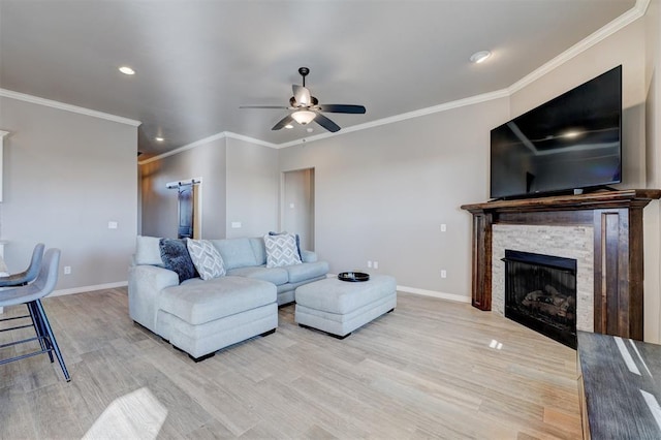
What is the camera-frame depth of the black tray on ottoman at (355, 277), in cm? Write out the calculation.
Edges: (337, 276), (369, 276)
True span across the line of sight ≈ 37.3 cm
Span in the image = 369 - 337 = 32 px
Focal length ≈ 290 px
Depth = focal length × true span / span in the image = 290 × 37.3 / 32 = 338.0 cm
